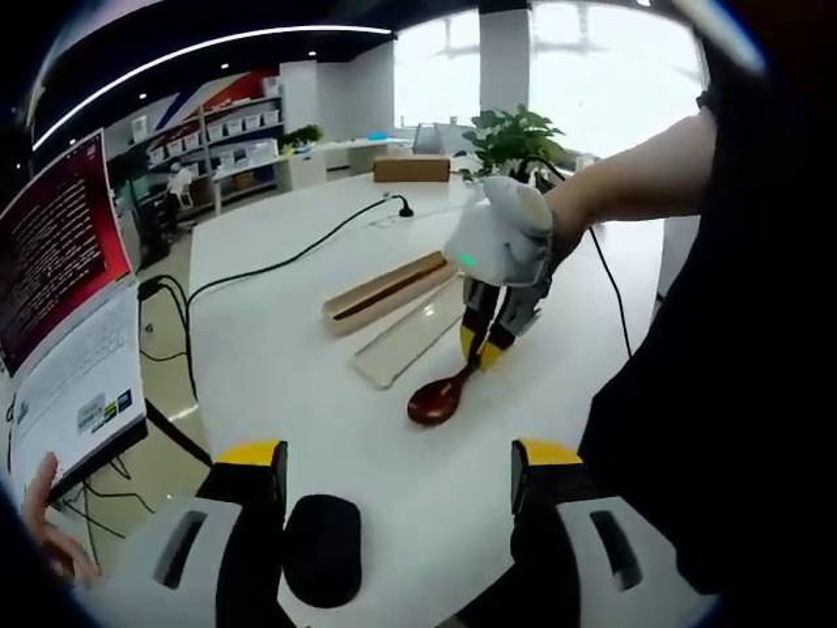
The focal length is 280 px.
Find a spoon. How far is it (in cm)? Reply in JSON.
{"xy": [434, 402], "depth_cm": 24.8}
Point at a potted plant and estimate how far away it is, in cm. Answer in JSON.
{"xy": [506, 138], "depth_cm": 81.3}
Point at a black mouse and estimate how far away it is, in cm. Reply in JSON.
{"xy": [332, 516], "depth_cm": 15.8}
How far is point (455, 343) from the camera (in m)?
0.325
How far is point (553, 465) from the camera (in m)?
0.082
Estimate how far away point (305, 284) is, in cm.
42.9
